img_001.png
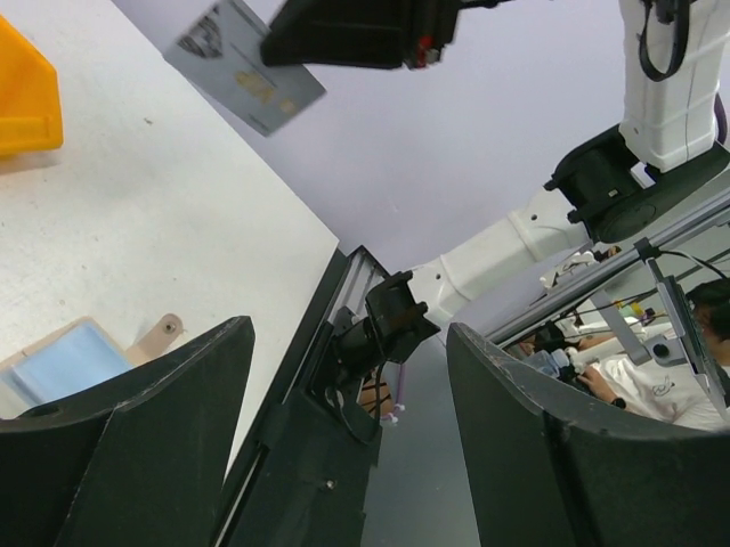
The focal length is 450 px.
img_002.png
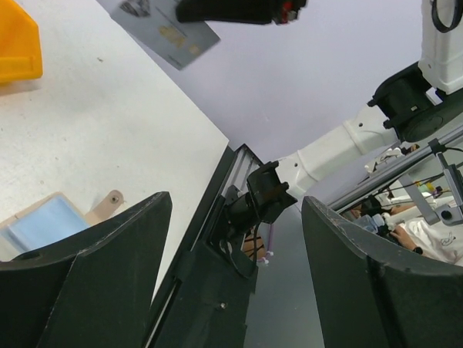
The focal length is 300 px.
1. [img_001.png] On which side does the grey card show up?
Left.
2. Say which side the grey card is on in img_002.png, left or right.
Left.
